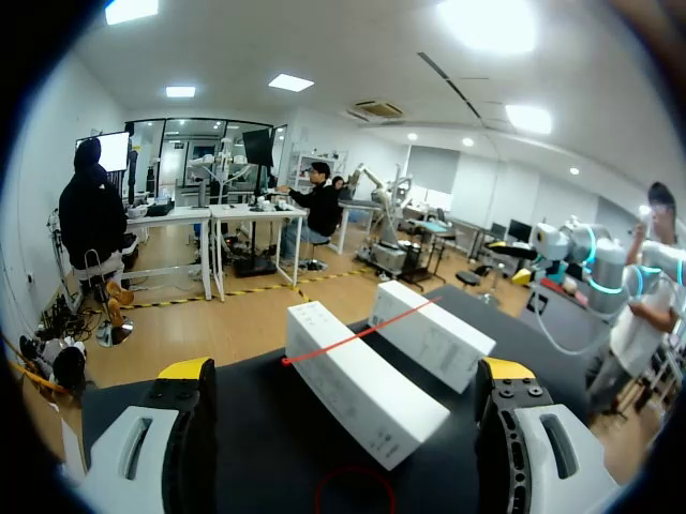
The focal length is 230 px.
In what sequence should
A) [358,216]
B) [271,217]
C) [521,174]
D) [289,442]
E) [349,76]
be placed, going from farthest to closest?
[358,216] > [521,174] > [349,76] > [271,217] > [289,442]

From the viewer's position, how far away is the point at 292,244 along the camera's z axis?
2.494 metres

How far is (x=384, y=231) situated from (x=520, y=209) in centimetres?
337.2

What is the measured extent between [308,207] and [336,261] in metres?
0.946

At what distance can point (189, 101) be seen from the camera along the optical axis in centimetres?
292.1

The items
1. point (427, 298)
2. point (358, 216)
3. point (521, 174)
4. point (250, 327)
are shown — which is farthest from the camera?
point (358, 216)

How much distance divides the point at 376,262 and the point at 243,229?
2265 mm

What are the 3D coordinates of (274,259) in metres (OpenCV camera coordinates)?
(-0.868, -0.059, 2.604)

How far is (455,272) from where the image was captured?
351.9 centimetres

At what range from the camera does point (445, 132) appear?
3.650m

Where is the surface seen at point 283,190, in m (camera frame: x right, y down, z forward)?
(-0.630, -0.729, 2.074)

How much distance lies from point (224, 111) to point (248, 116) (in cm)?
64.8

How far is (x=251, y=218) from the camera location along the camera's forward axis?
5.304 ft

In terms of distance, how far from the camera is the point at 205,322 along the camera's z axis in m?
1.423

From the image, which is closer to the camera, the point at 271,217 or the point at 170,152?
the point at 271,217

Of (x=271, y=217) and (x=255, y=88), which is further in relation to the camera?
(x=255, y=88)

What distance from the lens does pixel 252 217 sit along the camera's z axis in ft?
5.300

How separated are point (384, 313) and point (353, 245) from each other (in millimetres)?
3400

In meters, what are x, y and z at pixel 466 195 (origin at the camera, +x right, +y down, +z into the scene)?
(2.899, -1.694, 4.833)

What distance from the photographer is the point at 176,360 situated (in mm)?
1022

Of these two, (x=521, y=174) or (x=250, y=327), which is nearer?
(x=250, y=327)

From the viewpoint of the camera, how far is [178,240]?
2780mm

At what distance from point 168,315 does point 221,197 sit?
1.631 meters
